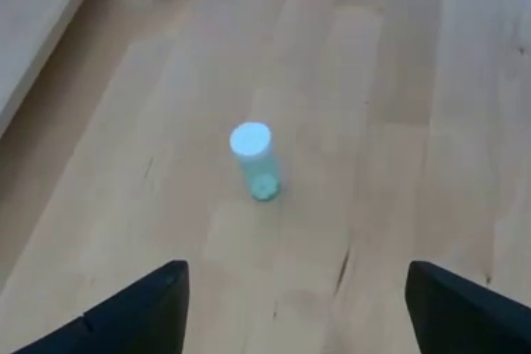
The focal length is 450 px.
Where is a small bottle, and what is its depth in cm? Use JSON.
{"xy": [249, 138], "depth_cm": 28.4}
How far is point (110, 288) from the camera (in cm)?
31.8
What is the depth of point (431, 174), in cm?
32.0
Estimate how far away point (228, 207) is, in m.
0.333
